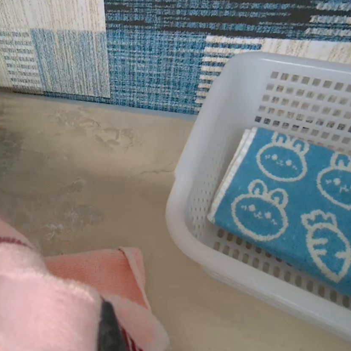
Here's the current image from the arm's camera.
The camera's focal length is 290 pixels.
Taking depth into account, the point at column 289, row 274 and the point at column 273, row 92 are 194 millimeters apart.
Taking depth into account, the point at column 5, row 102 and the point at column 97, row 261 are 329 millimeters apart.
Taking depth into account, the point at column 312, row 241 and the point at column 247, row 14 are 255 millimeters apart.
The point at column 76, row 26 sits 401 millimeters from the camera.
